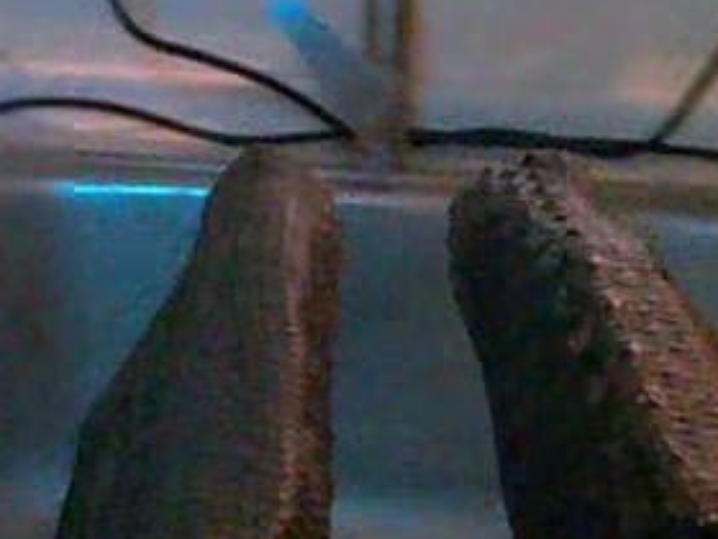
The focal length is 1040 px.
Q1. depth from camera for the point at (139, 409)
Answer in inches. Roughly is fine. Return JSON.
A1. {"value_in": 3}

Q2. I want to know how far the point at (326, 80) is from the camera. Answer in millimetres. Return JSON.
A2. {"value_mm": 471}

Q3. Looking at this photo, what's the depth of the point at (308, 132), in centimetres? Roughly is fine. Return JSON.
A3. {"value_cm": 54}

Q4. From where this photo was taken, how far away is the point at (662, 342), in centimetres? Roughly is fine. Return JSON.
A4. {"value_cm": 7}

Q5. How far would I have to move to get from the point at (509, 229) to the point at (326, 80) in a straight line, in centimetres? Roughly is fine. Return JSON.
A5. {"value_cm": 39}

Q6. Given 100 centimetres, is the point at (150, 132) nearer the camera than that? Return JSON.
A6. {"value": true}

